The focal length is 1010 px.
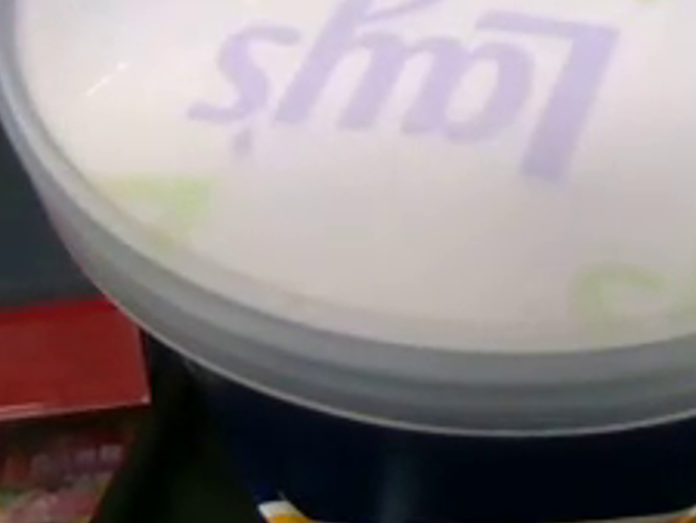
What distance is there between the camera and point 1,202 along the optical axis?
38.8cm

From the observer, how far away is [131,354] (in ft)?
1.137

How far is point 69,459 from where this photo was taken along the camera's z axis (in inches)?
30.76

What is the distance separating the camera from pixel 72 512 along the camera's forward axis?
0.723 metres

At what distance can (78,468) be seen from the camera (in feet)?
2.529
